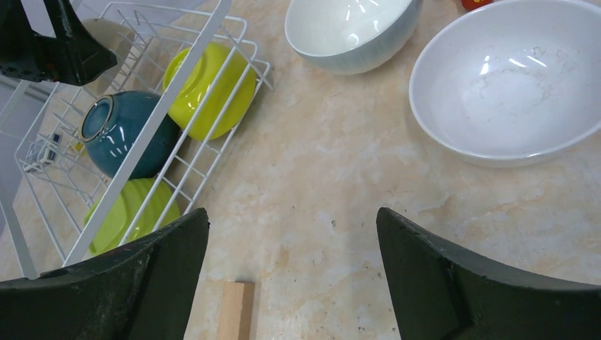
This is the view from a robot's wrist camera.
(1) If the fingertips moved straight toward the dish rack at (152, 127) and could travel 0.4 meters, would they reach it? Yes or no?
Solution: Yes.
(2) Based on the image, should the gripper go right or left to steer clear of the teal bowl at (123, 134)?
Solution: right
(3) would the gripper's fingertips end up beyond the teal bowl at (123, 134) after going 0.08 meters forward? Yes or no?
Solution: No.
